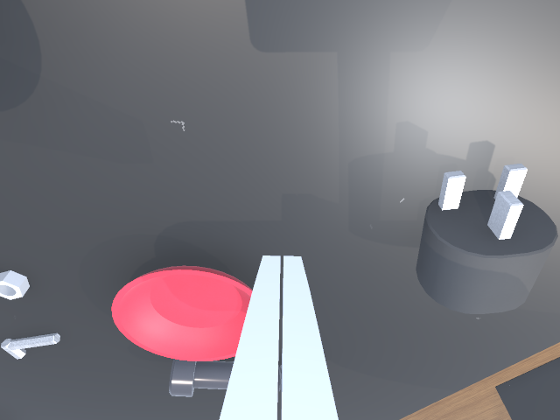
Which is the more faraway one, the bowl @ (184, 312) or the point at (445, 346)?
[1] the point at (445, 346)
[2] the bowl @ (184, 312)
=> 1
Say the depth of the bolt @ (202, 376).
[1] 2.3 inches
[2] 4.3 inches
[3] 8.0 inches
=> 3
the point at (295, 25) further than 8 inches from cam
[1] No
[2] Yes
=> 1
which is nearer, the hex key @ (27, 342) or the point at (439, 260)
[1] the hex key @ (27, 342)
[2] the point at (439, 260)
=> 2
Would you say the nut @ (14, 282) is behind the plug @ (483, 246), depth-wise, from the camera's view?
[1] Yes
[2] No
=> 1
